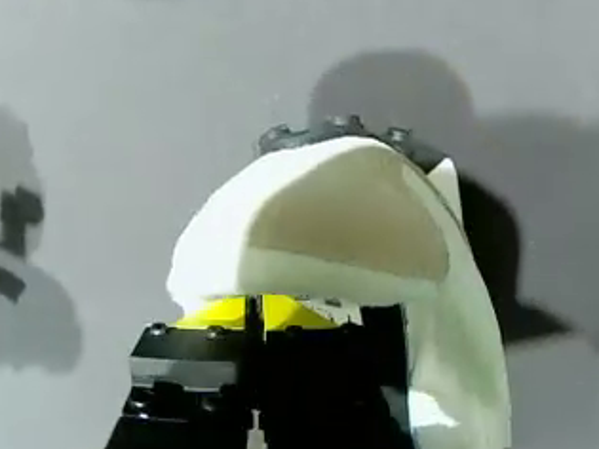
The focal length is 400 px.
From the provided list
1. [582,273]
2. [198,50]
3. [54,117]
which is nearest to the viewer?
[582,273]

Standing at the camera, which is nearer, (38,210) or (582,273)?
(582,273)

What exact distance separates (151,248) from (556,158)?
0.205 metres

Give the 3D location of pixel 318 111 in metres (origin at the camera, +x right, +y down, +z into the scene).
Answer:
(0.009, -0.051, 0.178)

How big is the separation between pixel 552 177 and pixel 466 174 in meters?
0.042

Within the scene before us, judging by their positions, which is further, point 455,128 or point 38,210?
point 38,210

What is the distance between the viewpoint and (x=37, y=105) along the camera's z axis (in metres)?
0.218

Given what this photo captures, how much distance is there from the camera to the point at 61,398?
0.238m

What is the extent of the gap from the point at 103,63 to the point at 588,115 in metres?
0.263

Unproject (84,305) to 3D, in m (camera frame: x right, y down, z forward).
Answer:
(-0.129, 0.055, 0.221)

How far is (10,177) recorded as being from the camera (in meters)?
0.230

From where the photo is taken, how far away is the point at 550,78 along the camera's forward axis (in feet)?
0.495

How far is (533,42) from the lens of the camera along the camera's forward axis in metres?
0.151

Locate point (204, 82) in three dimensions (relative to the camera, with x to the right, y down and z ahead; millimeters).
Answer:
(-48, -70, 189)

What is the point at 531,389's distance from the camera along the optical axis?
166mm

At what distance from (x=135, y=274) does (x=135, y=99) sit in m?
0.097

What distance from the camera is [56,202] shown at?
0.219 metres

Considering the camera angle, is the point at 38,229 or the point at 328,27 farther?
the point at 38,229

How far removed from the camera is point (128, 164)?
203 mm

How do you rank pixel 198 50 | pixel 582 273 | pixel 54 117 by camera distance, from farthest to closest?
pixel 54 117, pixel 198 50, pixel 582 273

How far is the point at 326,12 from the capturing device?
0.171m

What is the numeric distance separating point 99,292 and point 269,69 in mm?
160

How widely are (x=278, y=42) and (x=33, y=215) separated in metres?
0.194
